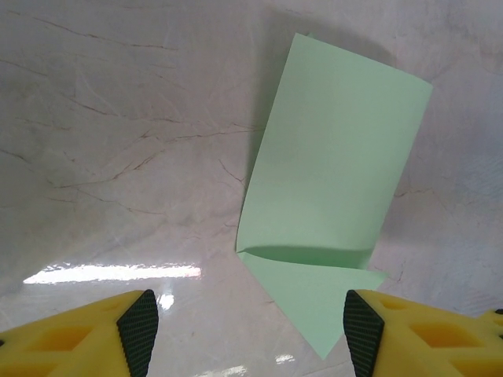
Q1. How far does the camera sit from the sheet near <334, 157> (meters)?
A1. 0.172

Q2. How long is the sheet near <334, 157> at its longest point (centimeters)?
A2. 16.3

